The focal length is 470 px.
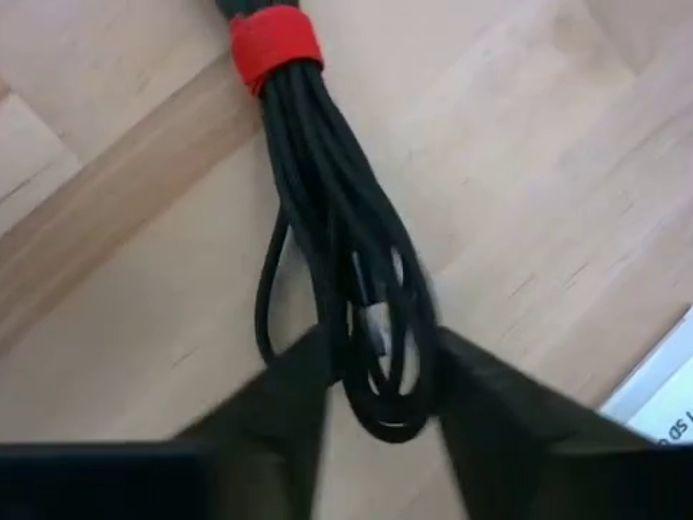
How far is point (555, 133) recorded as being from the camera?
0.15 m

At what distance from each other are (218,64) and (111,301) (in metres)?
0.07

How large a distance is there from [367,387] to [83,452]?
8.2 centimetres

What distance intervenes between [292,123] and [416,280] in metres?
0.05

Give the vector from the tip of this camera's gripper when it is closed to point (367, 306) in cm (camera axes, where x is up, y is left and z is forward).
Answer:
(0.9, 0.3, 0.2)

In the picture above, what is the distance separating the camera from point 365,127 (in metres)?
0.14

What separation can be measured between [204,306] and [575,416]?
0.10m

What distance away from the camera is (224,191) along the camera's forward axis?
131 mm

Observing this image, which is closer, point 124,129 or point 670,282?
point 124,129

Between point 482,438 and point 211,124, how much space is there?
105 mm

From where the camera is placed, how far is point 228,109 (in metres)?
0.13

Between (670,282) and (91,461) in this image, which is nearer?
(91,461)

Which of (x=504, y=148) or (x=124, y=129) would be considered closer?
(x=124, y=129)

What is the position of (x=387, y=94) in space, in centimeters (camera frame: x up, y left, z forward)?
(4.9, -1.2, 14.0)

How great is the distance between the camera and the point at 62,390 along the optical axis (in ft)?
0.40

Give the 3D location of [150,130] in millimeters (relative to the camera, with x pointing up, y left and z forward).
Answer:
(35, 53, 126)

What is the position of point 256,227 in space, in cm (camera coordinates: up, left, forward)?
(0.9, 2.6, 13.3)

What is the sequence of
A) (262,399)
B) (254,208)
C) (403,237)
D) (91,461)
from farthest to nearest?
(254,208) → (403,237) → (262,399) → (91,461)

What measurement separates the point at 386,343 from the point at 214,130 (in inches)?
2.94

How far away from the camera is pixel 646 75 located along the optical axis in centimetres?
15.9

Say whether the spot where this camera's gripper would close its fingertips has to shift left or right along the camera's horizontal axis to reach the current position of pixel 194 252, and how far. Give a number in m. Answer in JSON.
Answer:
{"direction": "left", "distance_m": 0.050}

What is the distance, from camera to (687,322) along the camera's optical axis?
162 millimetres

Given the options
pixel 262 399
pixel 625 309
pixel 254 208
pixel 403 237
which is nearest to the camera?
pixel 262 399

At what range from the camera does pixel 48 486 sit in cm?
3.4

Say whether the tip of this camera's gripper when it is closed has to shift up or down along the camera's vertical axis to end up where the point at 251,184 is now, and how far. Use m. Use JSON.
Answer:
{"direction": "up", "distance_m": 0.042}

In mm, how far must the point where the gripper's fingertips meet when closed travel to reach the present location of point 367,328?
5

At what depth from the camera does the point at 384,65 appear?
5.50 inches
